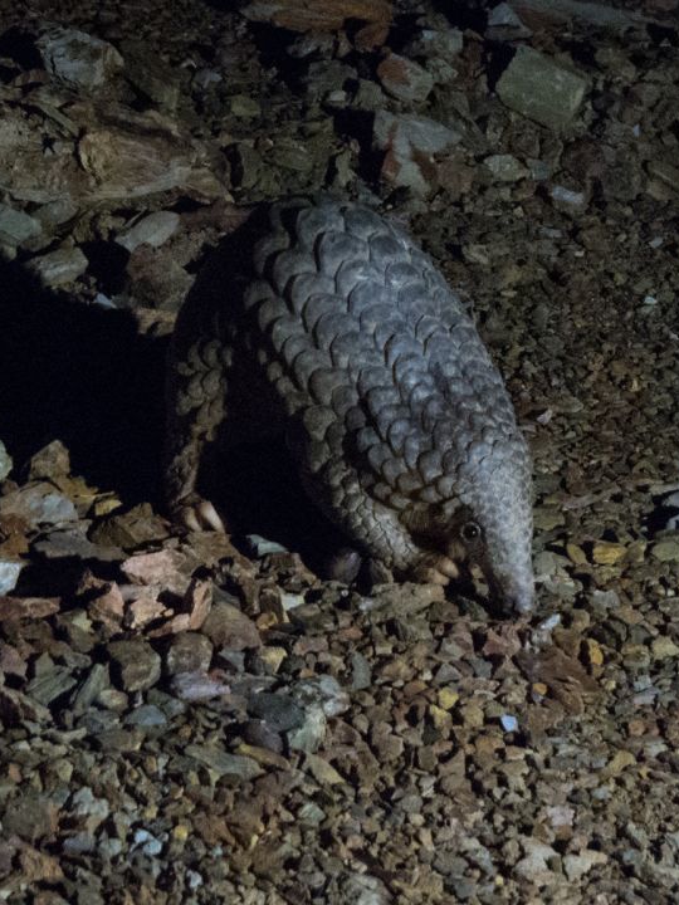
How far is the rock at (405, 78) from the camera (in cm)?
571.1
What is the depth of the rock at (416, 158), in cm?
551.2
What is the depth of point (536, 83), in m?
5.785
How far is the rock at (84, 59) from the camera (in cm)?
545.7
